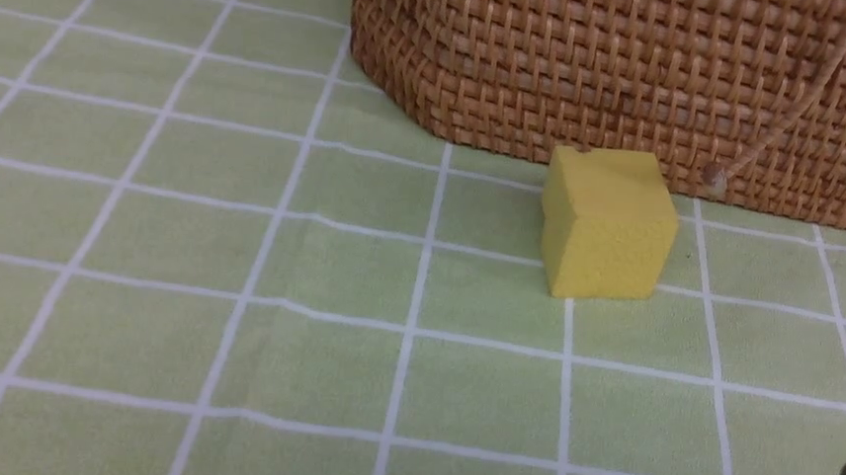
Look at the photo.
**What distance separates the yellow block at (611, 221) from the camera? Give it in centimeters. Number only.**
27

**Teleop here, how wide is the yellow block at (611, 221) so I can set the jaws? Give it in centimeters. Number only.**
4

